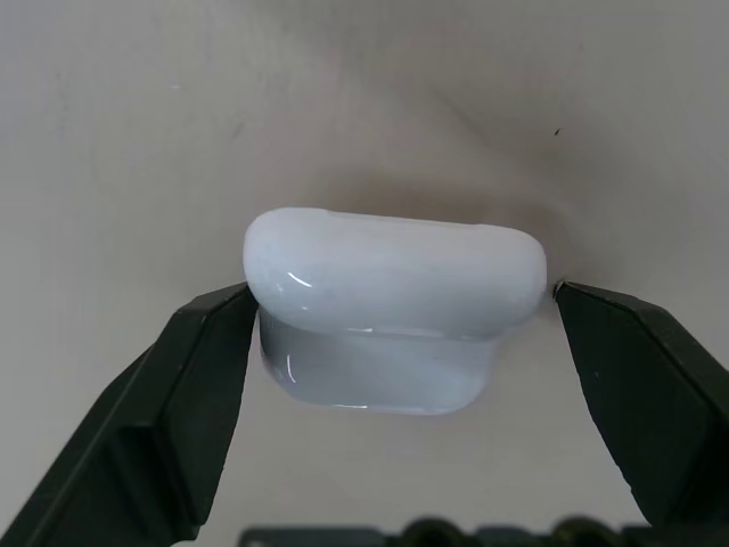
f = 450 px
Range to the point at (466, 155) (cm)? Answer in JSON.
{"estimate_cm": 9.1}
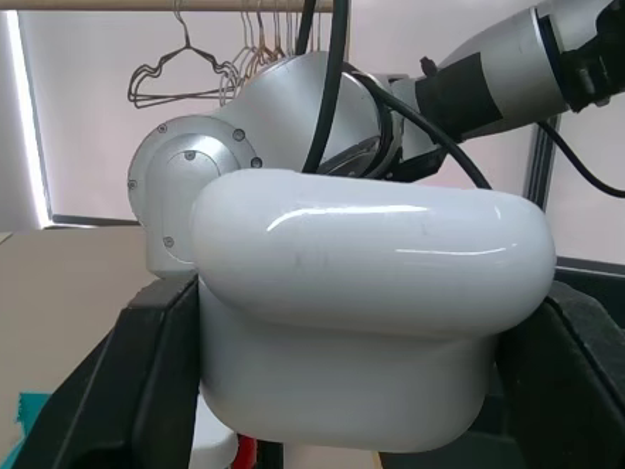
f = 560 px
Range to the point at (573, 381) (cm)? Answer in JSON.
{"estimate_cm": 7.0}
